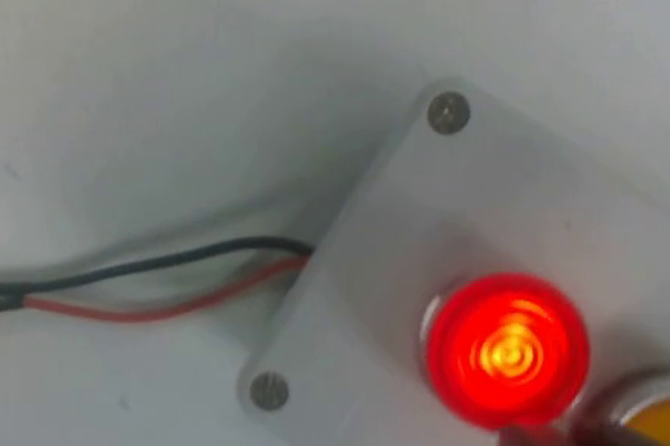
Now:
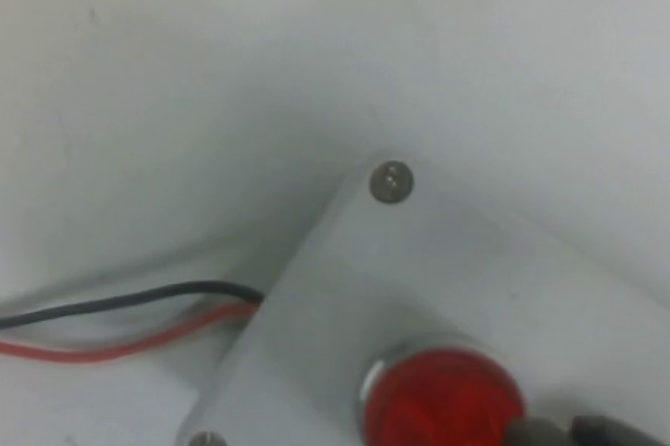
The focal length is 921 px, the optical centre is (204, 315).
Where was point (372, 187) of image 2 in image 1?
[429, 118]
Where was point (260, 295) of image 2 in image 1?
[311, 247]
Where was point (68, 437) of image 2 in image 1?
[125, 395]
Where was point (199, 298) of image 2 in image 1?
[252, 255]
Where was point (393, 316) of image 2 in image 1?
[453, 252]
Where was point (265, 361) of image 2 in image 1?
[324, 300]
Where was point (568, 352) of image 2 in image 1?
[630, 282]
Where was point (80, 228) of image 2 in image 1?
[134, 189]
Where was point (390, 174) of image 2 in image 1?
[447, 106]
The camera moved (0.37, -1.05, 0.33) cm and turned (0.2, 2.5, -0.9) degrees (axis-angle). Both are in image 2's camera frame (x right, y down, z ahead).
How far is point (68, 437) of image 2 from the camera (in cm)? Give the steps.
Same point in image 1: (125, 395)
Lens distortion: small
With the camera's turn undone = (125, 395) rotated by (-0.2, -2.5, 0.9) degrees = (83, 397)
Parallax in y = 397 - 437 = -40 px
Pixels from centre = 397 - 315 = 82 px
Depth = (focal length * move down - pixels from centre * move ahead) / parallax = (921 * (-1.05) - 82 * 0.33) / (-40) = (-967.05 - 27.06) / (-40) = -994.11 / (-40) = 24.9 cm
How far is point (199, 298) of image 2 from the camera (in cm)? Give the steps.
Same point in image 1: (252, 255)
Lens distortion: small
With the camera's turn undone = (252, 255) rotated by (-0.2, -2.5, 0.9) degrees = (213, 259)
Parallax in y = 259 - 298 = -39 px
Pixels from centre = 259 - 315 = -56 px
Depth = (focal length * move down - pixels from centre * move ahead) / parallax = (921 * (-1.05) - (-56) * 0.33) / (-39) = (-967.05 - (-18.48)) / (-39) = -948.57 / (-39) = 24.3 cm
